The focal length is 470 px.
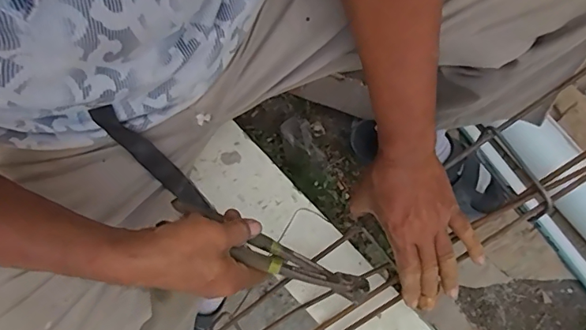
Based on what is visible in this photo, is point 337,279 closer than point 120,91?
No

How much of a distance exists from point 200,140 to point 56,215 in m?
0.17

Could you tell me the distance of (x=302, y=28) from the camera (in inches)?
18.58

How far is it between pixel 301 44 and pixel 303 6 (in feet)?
0.12

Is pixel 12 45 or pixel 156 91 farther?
pixel 156 91

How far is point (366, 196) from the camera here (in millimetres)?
511

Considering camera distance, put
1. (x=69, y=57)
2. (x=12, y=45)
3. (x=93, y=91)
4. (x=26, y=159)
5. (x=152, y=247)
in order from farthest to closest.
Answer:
(x=26, y=159)
(x=152, y=247)
(x=93, y=91)
(x=69, y=57)
(x=12, y=45)

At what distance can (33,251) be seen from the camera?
371mm

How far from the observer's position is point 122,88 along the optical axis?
1.210 feet

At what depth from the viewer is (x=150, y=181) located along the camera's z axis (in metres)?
0.51

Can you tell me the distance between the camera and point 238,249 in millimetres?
455

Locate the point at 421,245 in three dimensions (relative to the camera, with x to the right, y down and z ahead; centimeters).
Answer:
(13.2, 8.2, 48.4)

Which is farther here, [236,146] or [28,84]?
[236,146]

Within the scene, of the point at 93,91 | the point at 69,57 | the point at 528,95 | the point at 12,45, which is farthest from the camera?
the point at 528,95

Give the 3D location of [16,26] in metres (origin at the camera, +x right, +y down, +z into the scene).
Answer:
(-0.158, -0.079, 0.270)

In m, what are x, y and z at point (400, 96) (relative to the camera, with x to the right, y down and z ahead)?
(0.099, -0.063, 0.431)

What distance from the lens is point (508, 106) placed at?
62.4 centimetres

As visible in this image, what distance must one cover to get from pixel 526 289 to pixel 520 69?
0.47m

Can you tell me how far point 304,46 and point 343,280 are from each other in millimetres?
245

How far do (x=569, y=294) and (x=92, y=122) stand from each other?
2.557 ft

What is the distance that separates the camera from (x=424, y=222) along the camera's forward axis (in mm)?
479

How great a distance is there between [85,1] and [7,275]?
344 mm

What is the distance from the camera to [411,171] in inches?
18.07
